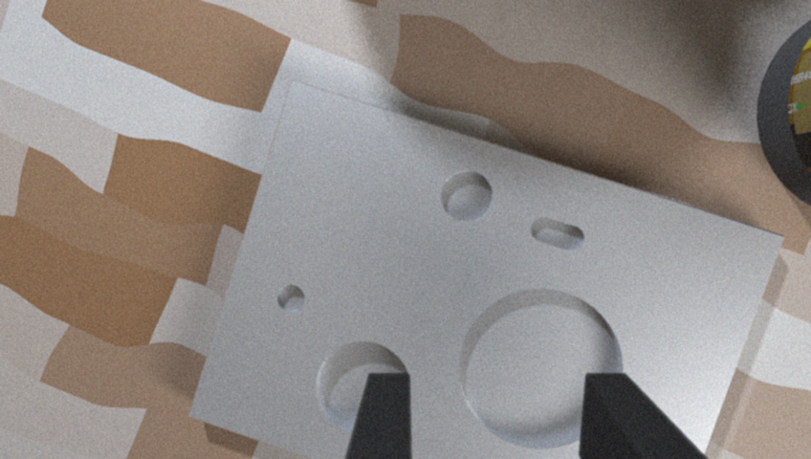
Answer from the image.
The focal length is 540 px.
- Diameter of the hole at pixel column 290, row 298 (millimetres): 9
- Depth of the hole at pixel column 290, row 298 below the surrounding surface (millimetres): 3
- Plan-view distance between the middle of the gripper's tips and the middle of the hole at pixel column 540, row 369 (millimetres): 23
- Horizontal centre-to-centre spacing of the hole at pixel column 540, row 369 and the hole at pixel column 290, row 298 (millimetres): 78
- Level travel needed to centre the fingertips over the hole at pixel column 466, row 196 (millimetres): 41
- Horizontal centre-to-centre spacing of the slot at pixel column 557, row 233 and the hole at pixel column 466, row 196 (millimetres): 29
